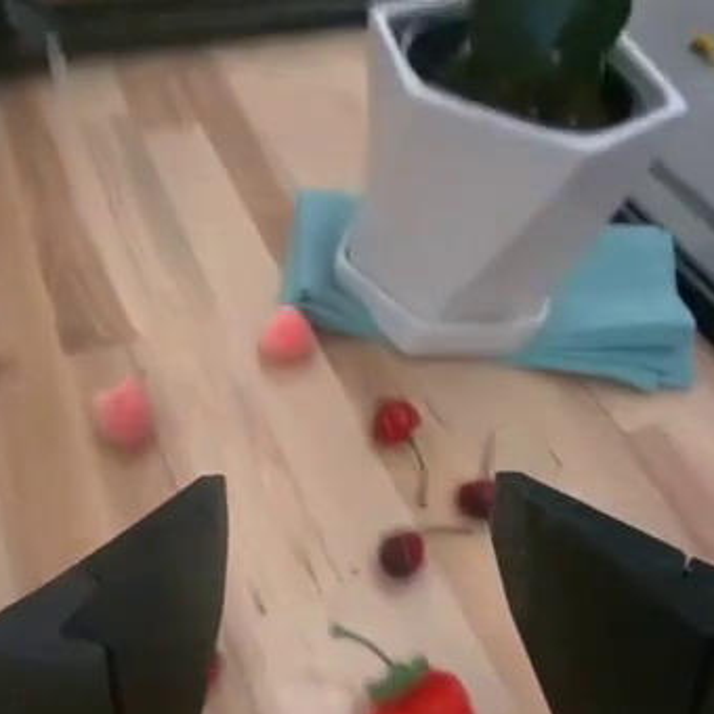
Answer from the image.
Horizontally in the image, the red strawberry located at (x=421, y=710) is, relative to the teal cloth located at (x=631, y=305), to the left.
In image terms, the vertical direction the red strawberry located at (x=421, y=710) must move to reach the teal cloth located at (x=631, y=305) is up.
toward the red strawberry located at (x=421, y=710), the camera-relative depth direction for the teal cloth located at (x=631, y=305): closer
